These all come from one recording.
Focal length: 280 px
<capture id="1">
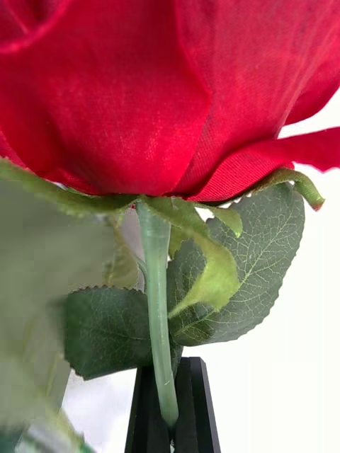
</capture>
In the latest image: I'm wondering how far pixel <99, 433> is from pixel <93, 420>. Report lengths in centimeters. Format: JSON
{"answer_cm": 1.2}
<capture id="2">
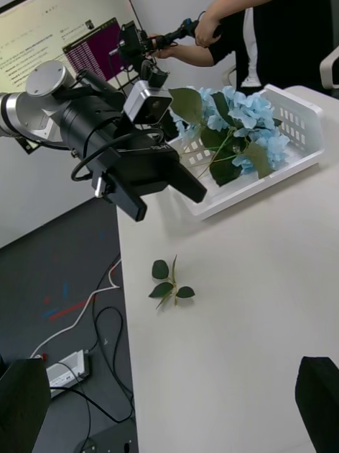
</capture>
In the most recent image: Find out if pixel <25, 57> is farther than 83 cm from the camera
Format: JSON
{"answer": true}
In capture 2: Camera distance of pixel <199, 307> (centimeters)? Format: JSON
{"answer_cm": 54.2}
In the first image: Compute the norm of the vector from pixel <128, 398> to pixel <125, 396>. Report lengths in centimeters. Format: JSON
{"answer_cm": 0.2}
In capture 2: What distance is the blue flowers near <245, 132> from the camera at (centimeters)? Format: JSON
{"answer_cm": 66.8}
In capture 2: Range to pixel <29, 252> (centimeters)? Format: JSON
{"answer_cm": 252.9}
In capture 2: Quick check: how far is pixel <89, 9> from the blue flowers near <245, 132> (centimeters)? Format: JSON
{"answer_cm": 166.9}
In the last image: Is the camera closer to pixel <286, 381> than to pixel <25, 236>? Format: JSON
{"answer": true}
